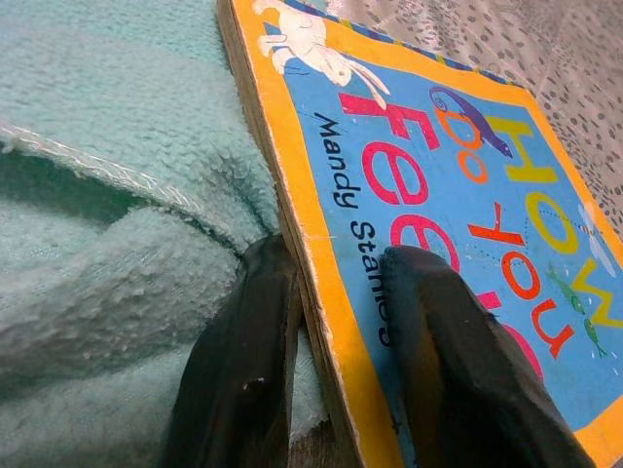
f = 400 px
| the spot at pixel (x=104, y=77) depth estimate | 9.1 centimetres |
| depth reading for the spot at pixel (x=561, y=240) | 15.2 centimetres |
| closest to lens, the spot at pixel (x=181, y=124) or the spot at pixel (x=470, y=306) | The spot at pixel (x=470, y=306) |
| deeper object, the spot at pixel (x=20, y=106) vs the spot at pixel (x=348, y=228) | The spot at pixel (x=348, y=228) |
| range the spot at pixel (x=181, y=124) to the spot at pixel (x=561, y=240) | 14.3 centimetres |
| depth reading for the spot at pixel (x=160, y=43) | 11.5 centimetres |
